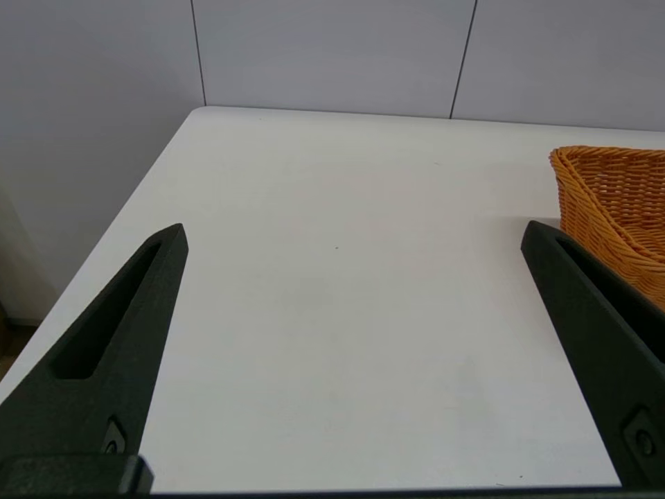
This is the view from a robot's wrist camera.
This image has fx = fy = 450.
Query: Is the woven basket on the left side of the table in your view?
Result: No, it's on the right.
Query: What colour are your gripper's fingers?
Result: Black or very dark grey.
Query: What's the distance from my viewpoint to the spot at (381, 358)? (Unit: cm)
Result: 34.3
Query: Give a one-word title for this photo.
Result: Tabletop
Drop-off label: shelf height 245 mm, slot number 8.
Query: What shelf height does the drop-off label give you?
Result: The label gives a shelf height of 245 mm.
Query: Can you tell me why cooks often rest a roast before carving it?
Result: Resting lets the juices settle back through the meat, so less runs out when it's cut.
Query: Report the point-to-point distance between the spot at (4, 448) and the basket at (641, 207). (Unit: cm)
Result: 56.7
